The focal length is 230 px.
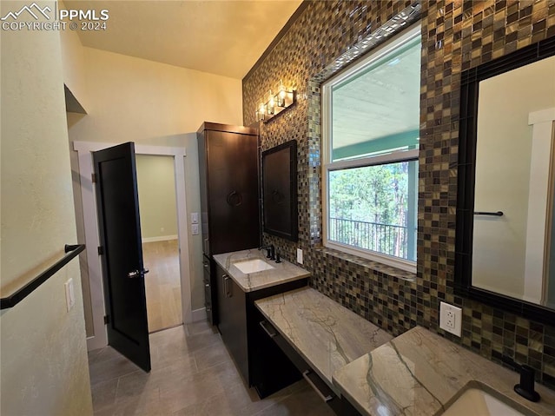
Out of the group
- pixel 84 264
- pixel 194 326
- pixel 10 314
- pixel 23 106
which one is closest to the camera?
pixel 10 314

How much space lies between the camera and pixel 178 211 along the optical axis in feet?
9.05

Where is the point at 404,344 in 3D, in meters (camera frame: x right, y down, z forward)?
(0.57, 0.62, 1.04)

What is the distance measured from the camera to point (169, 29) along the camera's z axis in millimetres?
2067

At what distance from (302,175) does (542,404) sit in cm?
166

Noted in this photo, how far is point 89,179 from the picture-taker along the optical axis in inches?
92.5

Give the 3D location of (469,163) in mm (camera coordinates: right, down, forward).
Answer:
(784, -180, 940)

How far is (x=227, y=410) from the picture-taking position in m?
1.69

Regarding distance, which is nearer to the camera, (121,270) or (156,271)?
(121,270)

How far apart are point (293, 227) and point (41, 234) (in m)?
1.60

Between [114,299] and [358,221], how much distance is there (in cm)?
254

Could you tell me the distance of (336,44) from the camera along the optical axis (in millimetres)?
1554

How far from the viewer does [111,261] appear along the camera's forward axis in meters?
2.36

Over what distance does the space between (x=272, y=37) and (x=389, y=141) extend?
153cm

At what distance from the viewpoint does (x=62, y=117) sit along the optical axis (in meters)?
1.11

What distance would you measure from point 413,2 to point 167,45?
220cm

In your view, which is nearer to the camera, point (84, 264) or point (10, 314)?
point (10, 314)

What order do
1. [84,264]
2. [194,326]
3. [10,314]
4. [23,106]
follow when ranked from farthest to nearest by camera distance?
[194,326] → [84,264] → [23,106] → [10,314]

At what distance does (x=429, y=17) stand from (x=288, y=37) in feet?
4.35

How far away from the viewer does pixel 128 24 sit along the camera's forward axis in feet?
6.57

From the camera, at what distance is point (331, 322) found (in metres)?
1.40

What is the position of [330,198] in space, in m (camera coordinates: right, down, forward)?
(0.44, -0.08, 1.92)
